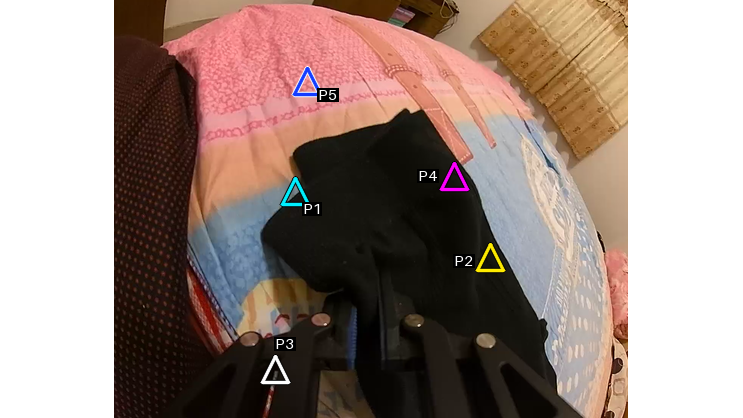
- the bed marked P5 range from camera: 172mm
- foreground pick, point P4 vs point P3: point P3
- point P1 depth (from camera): 143mm
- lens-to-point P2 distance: 152mm
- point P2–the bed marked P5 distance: 202mm
